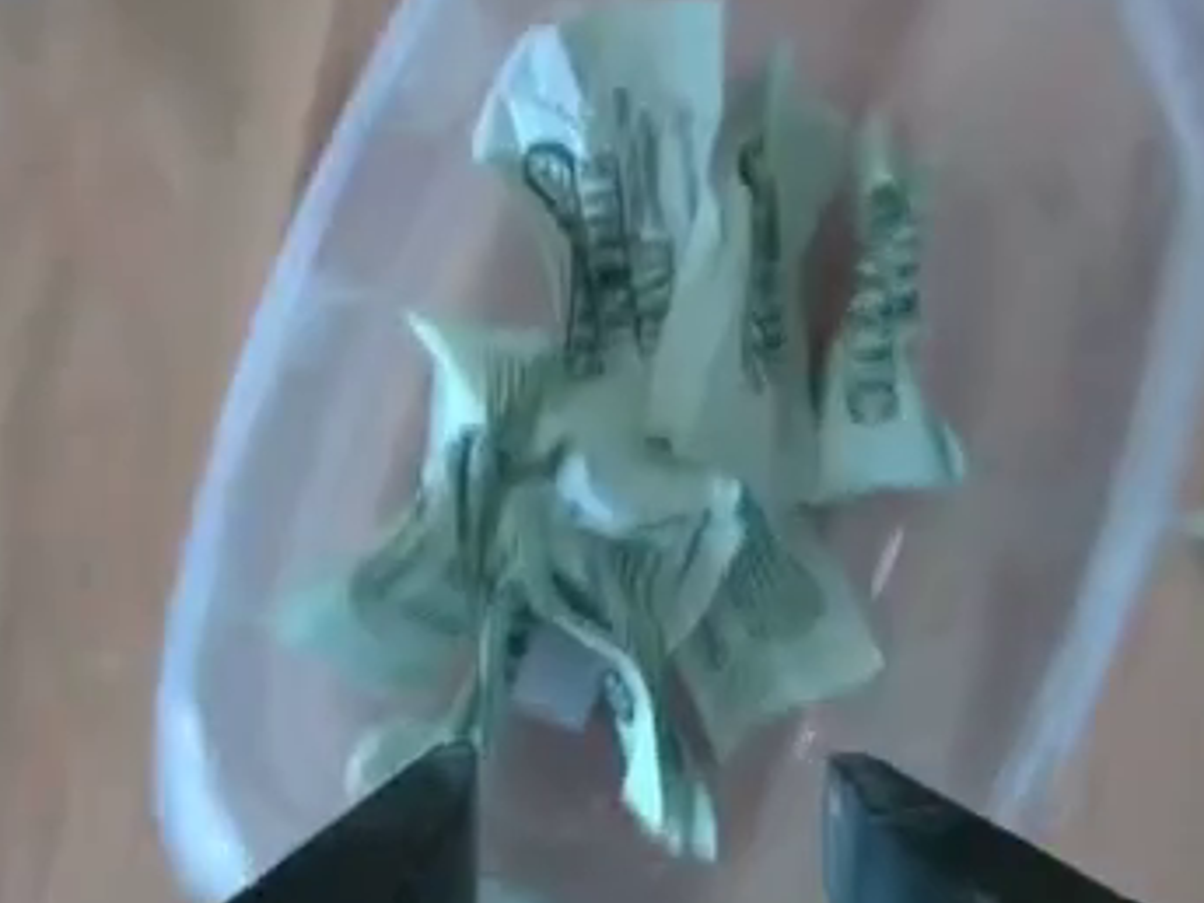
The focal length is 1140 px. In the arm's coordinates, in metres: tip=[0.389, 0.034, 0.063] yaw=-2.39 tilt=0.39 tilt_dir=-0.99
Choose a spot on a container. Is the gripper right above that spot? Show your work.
Container: at (1058, 82)
Spot straight below the gripper: (613, 765)
Gap right in the image: about 0.069 m
Gap up in the image: about 0.104 m
Image right, in the arm's axes = (cos(yaw), sin(yaw)) = (cos(-2.39), sin(-2.39)) = (-0.731, -0.683)
Image up, in the arm's axes = (-sin(yaw), cos(yaw)) = (0.683, -0.731)
Move = gap right * image right + gap up * image up = 0.069 * (-0.731, -0.683) + 0.104 * (0.683, -0.731) = (0.021, -0.123) m
Target = tip + move = (0.389, 0.034) + (0.021, -0.123) = (0.410, -0.089) m
Length of the move = sqrt(0.021^2 + (-0.123)^2) = 0.125 m
Lined up (within 0.02 m)? 0.125 >= 0.02, so no
